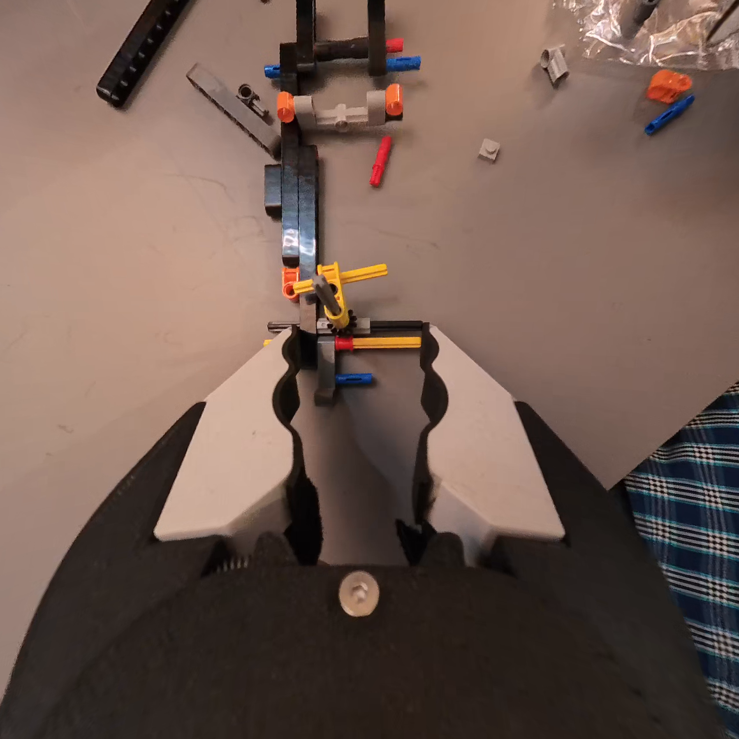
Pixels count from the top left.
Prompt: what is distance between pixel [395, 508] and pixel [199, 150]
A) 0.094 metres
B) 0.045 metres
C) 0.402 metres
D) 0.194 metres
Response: D

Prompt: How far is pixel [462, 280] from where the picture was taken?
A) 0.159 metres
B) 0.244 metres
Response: A

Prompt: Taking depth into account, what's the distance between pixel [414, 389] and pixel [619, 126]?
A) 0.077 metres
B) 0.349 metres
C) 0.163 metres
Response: C

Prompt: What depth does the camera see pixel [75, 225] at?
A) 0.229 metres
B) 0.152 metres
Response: B

